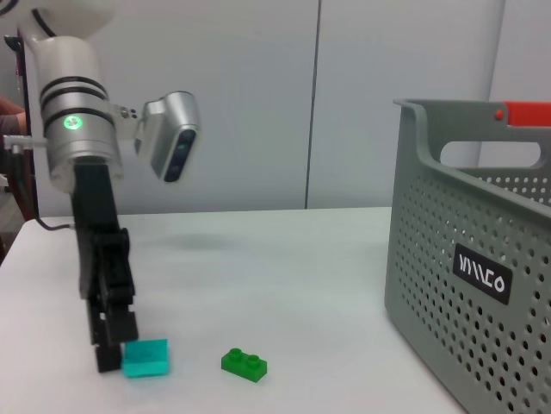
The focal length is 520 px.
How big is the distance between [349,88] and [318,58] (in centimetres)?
6.6

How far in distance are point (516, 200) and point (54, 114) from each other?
0.34 m

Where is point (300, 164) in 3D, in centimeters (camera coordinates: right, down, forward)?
(3.2, -7.3, 83.1)

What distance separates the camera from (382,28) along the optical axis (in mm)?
781

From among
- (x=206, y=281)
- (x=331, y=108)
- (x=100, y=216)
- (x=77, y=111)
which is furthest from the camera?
(x=331, y=108)

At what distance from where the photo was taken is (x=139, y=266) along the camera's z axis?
0.57 meters

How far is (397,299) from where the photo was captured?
452mm

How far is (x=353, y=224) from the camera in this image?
73.9cm

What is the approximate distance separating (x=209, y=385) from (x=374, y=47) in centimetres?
58.4

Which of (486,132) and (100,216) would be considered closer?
(100,216)

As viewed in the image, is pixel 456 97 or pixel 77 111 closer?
pixel 77 111

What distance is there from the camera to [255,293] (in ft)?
1.71

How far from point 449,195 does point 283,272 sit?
9.92 inches

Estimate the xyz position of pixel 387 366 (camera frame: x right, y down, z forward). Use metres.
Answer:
(0.084, 0.123, 0.412)

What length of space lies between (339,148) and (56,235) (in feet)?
1.42

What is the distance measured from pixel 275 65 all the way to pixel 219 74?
8.4 cm

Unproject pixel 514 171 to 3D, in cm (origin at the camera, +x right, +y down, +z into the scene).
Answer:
(22.7, -3.8, 51.2)

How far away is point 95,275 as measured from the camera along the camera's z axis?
362 millimetres

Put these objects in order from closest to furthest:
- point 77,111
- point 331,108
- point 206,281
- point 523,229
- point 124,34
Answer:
point 523,229 → point 77,111 → point 206,281 → point 124,34 → point 331,108

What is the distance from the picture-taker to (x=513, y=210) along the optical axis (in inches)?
11.65

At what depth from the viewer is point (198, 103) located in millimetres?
773

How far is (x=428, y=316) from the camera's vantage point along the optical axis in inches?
15.57

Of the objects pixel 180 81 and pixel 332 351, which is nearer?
pixel 332 351
